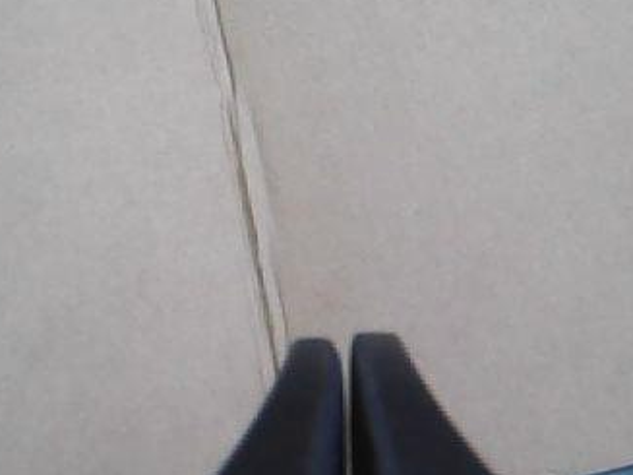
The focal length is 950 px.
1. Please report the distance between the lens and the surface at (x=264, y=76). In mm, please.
248
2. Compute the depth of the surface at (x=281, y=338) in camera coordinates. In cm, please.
22.3
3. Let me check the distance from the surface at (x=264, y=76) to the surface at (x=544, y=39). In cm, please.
7.3
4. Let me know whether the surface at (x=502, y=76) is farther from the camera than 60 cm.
no
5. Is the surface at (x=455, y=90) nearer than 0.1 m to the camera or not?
no
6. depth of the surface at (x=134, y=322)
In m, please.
0.228
